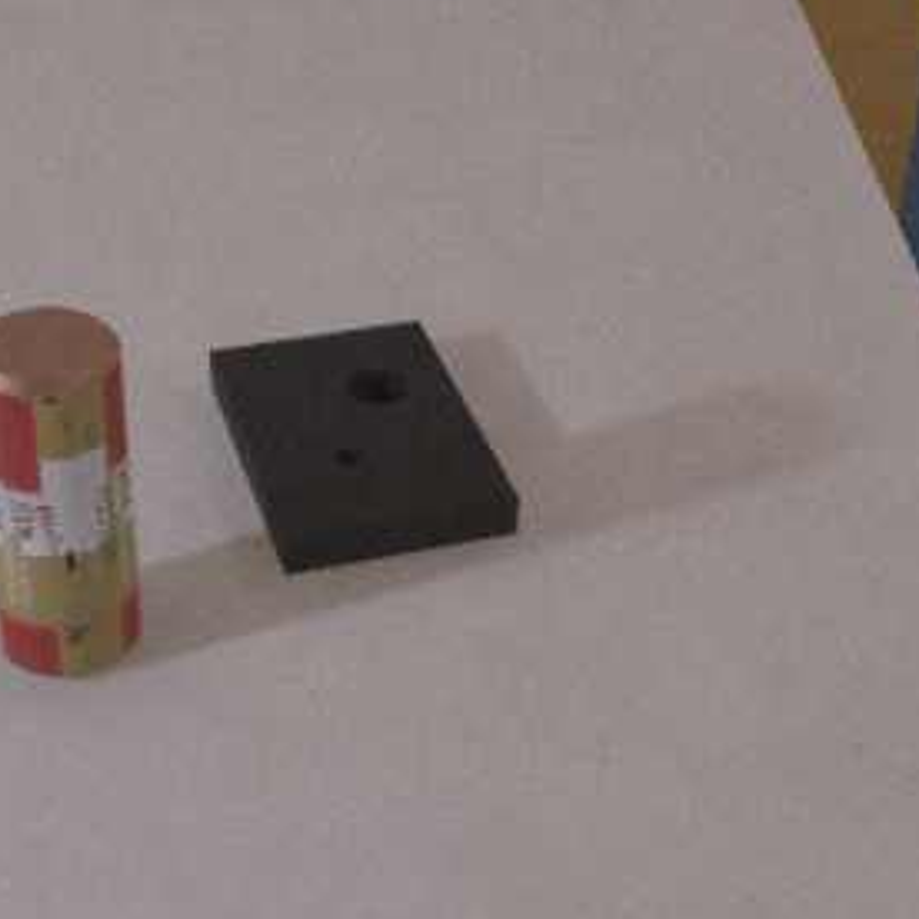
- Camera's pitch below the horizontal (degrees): 37
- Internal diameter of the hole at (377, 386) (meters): 0.03
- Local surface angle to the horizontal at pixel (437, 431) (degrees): 0
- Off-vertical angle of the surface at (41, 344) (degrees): 90
